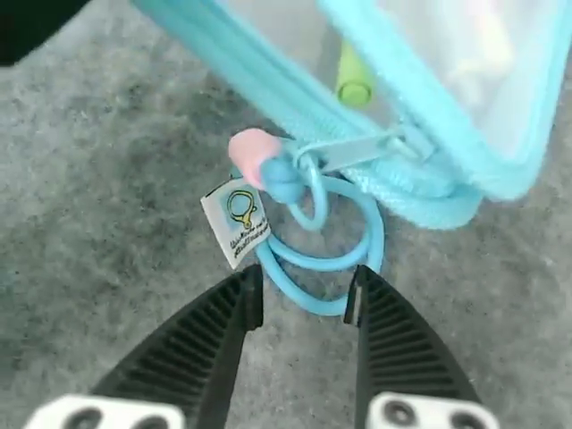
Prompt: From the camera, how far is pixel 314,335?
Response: 6.6 in.

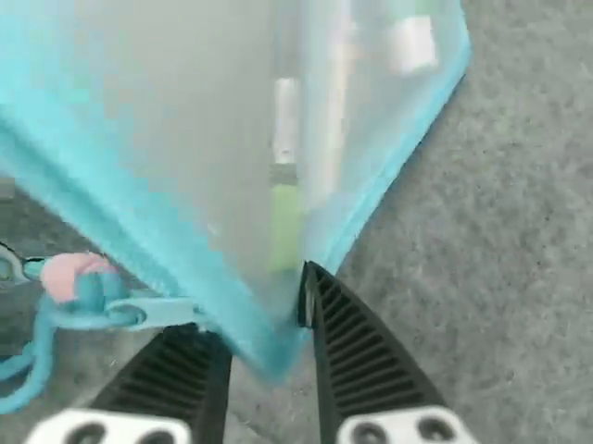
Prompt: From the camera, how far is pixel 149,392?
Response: 3.2 in.

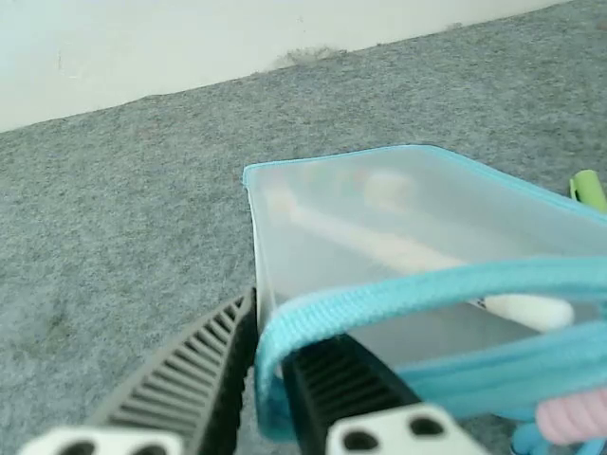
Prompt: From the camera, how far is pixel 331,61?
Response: 15.3 in.

